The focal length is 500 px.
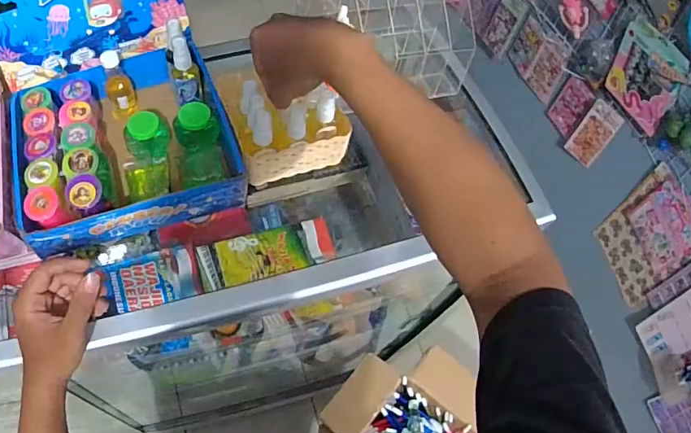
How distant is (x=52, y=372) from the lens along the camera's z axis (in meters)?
0.380

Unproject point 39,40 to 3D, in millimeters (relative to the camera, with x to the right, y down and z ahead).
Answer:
(-347, -222, 492)

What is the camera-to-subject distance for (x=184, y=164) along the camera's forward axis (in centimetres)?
54.6

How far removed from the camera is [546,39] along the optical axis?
4.517 feet

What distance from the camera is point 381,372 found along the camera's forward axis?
3.157 ft

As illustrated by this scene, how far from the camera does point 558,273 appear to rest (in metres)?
0.354

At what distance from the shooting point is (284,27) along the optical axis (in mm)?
436

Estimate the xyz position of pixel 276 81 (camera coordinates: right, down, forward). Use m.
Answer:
(-0.060, -0.128, 0.466)

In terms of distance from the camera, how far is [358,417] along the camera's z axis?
0.922 m

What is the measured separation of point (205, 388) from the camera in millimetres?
1455

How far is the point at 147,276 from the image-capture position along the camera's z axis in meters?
0.683
